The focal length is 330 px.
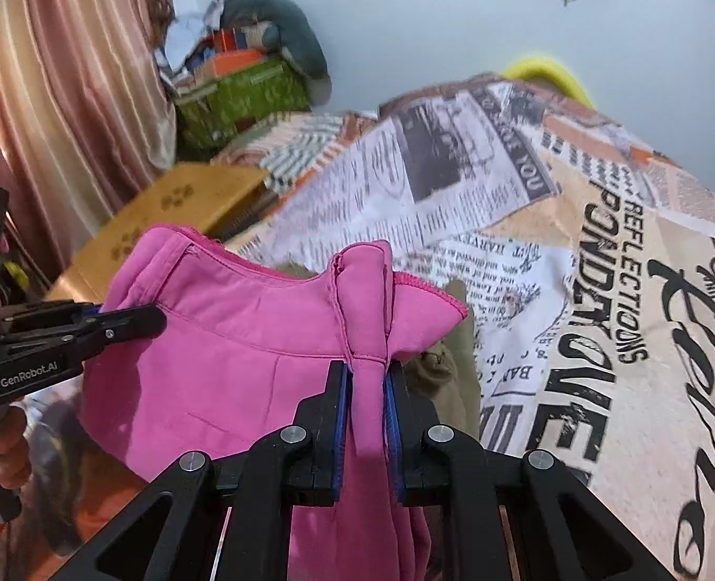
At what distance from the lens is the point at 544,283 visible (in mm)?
241

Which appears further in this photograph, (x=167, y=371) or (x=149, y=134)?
(x=149, y=134)

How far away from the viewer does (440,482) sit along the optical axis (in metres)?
0.064

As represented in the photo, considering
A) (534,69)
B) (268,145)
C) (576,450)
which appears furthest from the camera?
(534,69)

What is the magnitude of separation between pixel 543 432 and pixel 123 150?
1.615 meters

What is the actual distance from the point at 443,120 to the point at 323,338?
32.9 centimetres

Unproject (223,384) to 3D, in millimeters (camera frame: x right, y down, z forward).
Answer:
(-70, 49, 155)

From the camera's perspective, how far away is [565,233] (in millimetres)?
248

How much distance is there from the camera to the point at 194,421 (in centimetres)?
14.7

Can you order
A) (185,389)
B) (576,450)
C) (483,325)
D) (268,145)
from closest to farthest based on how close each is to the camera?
1. (576,450)
2. (185,389)
3. (483,325)
4. (268,145)

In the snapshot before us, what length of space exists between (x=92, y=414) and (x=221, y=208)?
400 mm

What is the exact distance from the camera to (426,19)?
32.85 inches

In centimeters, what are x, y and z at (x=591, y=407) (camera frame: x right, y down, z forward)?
(12.1, 6.0, 12.8)

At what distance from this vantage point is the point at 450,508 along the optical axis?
5.4cm

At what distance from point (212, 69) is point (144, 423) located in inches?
49.84

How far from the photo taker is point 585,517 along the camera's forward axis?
0.141 feet

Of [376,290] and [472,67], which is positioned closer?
[376,290]

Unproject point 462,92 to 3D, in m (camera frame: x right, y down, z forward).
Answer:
(0.142, -0.269, 0.366)

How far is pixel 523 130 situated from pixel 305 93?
4.251 ft

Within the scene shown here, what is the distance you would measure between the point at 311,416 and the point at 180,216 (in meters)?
0.529

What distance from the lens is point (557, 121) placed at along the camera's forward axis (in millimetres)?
303

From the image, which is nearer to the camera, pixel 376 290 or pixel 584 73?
pixel 376 290

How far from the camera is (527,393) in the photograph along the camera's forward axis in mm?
162
